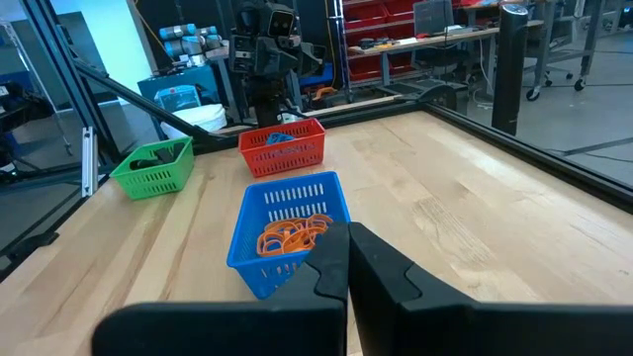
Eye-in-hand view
I'm wondering whether the red basket located at (284, 156) is less wide than 0.34 metres.

Yes.

Compute the depth of the red basket located at (284, 156) in camera coordinates. (Unit: metres)

About 0.551 metres.

Distance of the blue basket located at (300, 197) relative to the red basket located at (284, 156)? (Unit: metres)

About 0.159 metres.

